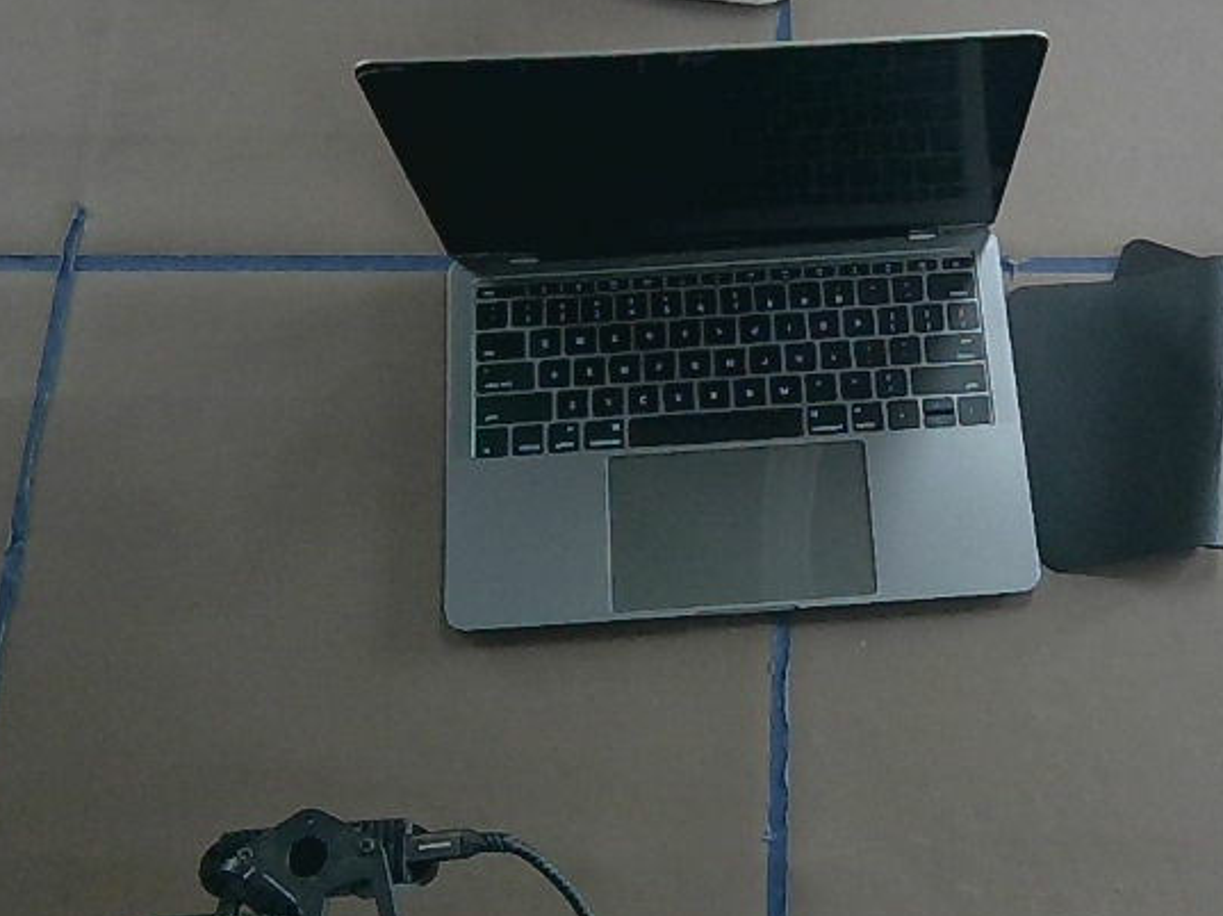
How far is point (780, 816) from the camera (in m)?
0.79
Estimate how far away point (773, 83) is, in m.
0.91
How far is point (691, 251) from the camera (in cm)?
89.3
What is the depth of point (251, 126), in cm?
92.8
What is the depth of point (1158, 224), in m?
0.91
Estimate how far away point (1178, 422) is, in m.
0.85
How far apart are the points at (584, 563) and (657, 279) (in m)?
0.17
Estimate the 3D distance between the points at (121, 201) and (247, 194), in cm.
6.8
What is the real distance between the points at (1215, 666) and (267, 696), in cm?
48.4
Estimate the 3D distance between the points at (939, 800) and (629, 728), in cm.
16.0
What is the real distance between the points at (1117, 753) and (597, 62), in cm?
49.0
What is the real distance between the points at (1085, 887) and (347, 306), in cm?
50.4
